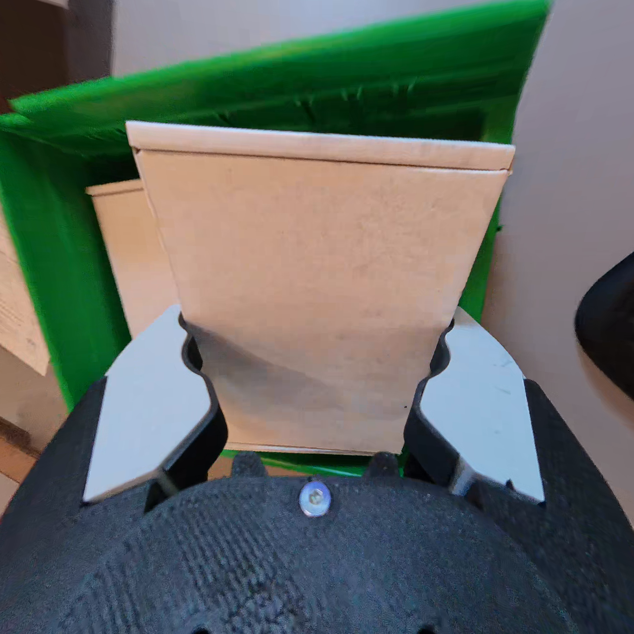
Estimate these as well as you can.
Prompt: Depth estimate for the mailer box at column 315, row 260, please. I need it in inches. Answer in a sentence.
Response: The mailer box at column 315, row 260 has a depth from the camera of 3.6 in.

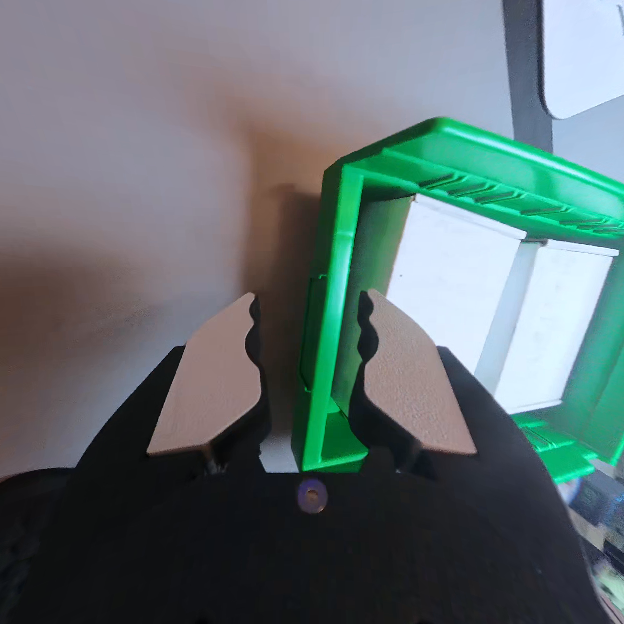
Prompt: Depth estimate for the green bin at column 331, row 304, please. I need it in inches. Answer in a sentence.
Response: The green bin at column 331, row 304 has a depth from the camera of 6.0 in.

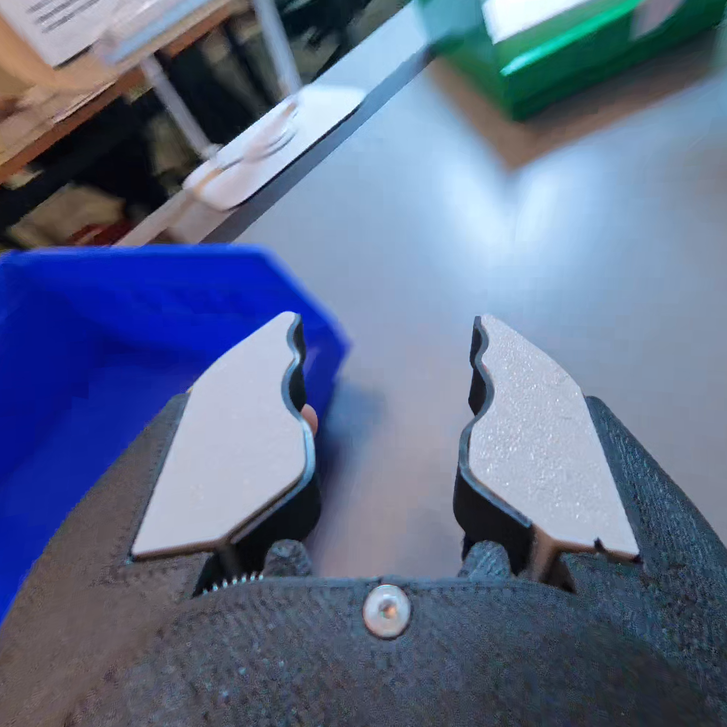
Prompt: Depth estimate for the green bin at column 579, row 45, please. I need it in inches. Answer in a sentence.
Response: The green bin at column 579, row 45 has a depth from the camera of 10.6 in.

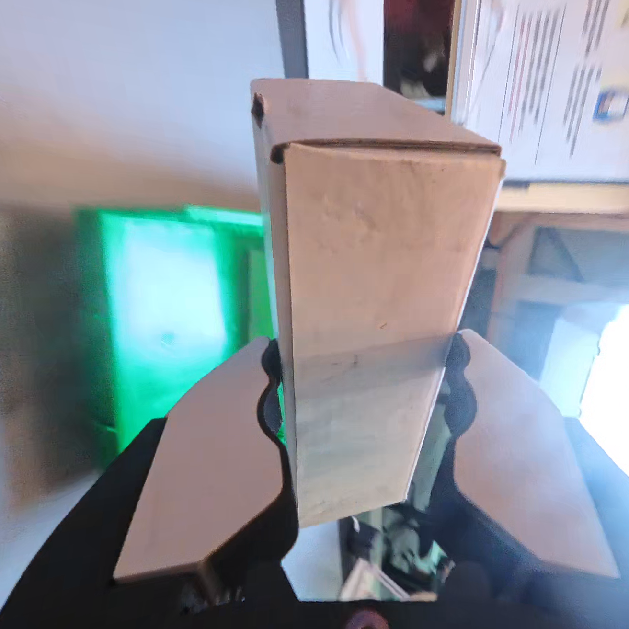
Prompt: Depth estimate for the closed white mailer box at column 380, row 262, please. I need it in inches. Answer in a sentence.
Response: The closed white mailer box at column 380, row 262 has a depth from the camera of 3.8 in.

